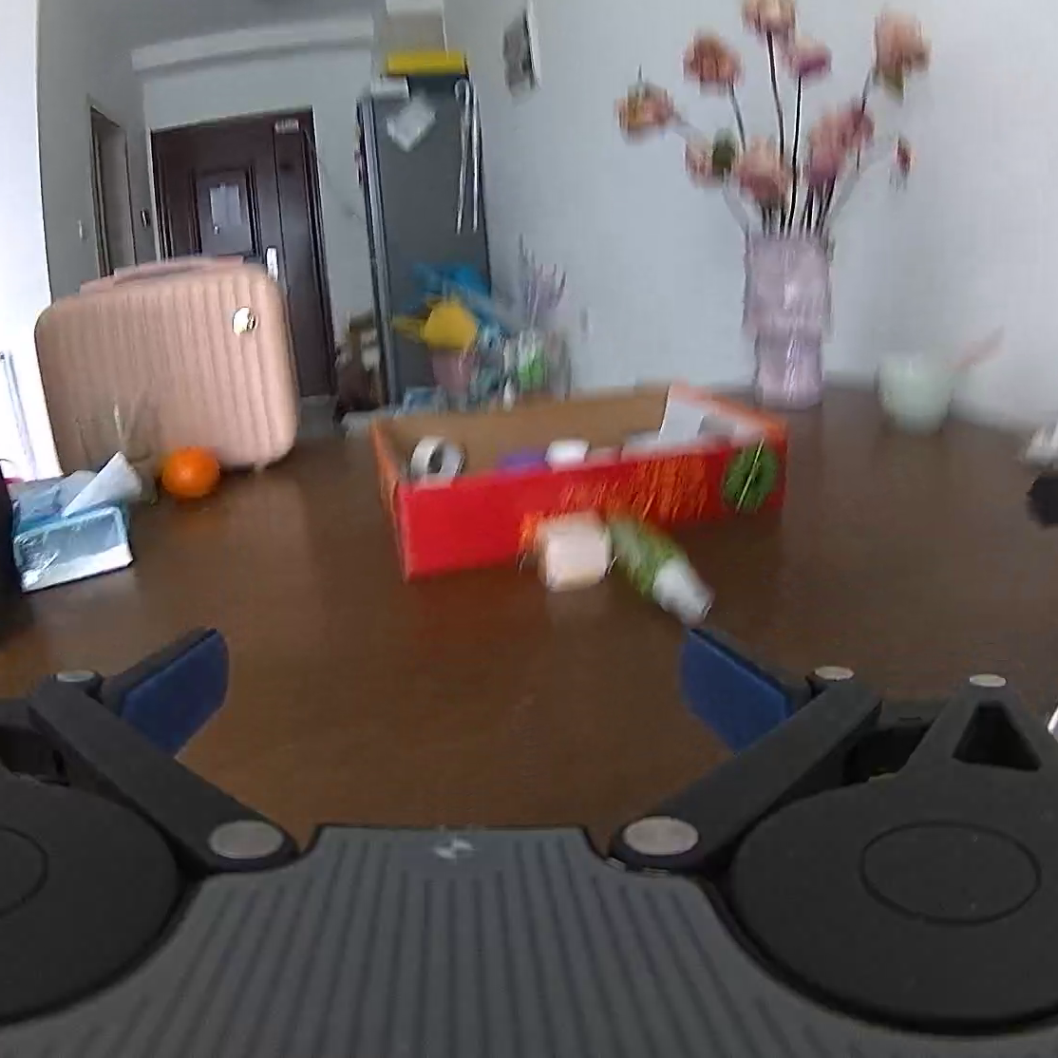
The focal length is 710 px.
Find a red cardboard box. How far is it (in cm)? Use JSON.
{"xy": [585, 503], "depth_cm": 51.4}
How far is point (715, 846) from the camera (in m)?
0.058
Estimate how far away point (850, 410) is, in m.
0.831
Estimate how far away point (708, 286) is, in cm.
149.2
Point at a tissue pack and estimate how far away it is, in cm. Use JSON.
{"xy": [72, 527], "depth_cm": 52.8}
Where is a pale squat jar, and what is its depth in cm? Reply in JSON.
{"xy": [573, 556], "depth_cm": 47.0}
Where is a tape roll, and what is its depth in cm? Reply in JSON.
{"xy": [435, 456], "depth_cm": 70.2}
